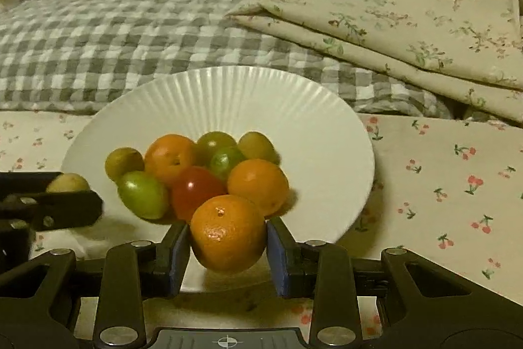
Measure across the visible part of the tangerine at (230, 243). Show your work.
Physical span ≈ 3.0 cm
Endpoints: (222, 195), (236, 272)
Span in the image = √((236 − 222)² + (272 − 195)²) = 78 px
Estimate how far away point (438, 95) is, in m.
0.29
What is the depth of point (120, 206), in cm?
23.9
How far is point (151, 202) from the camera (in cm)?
22.2
